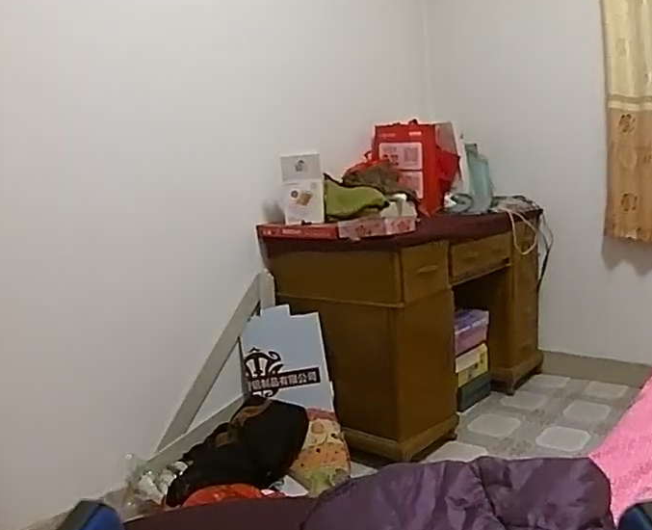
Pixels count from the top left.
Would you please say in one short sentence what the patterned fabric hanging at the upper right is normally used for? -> It is a curtain, normally used to cover a window and block light.
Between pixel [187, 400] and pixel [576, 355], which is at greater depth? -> pixel [576, 355]
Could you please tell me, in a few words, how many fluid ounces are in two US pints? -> 32 US fluid ounces
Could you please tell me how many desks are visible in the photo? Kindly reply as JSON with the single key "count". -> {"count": 1}
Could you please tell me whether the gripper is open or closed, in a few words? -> It is open.
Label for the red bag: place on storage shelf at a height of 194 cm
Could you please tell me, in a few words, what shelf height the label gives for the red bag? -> 194 cm
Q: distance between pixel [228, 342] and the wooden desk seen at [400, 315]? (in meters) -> 0.57 m
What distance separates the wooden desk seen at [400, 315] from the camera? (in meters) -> 1.76 m
